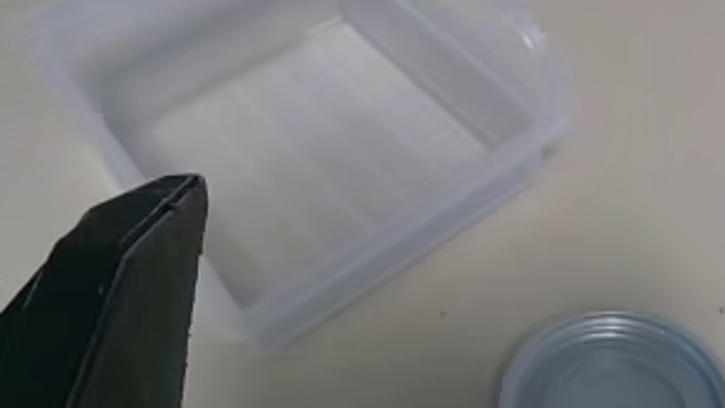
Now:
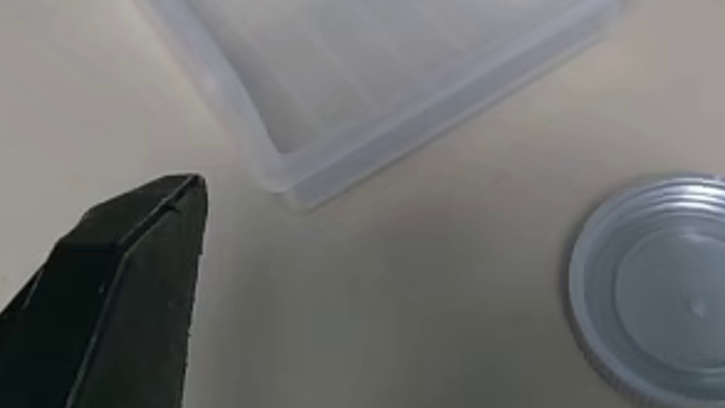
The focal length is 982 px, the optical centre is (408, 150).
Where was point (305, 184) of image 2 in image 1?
[264, 331]
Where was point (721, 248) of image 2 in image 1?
[636, 373]
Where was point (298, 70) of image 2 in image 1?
[258, 226]
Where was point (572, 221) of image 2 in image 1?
[505, 354]
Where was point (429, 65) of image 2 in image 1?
[375, 217]
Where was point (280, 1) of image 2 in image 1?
[242, 163]
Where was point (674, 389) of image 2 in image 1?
out of view
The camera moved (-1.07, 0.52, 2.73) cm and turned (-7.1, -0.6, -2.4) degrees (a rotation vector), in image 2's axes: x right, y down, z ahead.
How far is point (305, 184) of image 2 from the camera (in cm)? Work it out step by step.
Match in image 1: (264, 331)
Lens distortion: small
Corrected for the turn = (264, 331) rotated by (7.1, 0.6, 2.4) degrees = (272, 201)
Shift in x = 272 − 305 = -33 px
Pixels from centre = 272 − 408 = -136 px
Depth = (focal length × move right − pixels from centre × move ahead) ÷ shift = (982 × (-1.07) − (-136) × 2.73) ÷ (-33) = (-1050.74 − (-371.28)) ÷ (-33) = -679.46 ÷ (-33) = 20.6 cm
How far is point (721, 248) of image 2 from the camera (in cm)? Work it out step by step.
Match in image 1: (636, 373)
Lens distortion: small
Corrected for the turn = (636, 373) rotated by (7.1, 0.6, 2.4) degrees = (635, 258)
Shift in x = 635 − 721 = -86 px
Pixels from centre = 635 − 408 = 227 px
Depth = (focal length × move right − pixels from centre × move ahead) ÷ shift = (982 × (-1.07) − 227 × 2.73) ÷ (-86) = (-1050.74 − 619.71) ÷ (-86) = -1670.45 ÷ (-86) = 19.4 cm
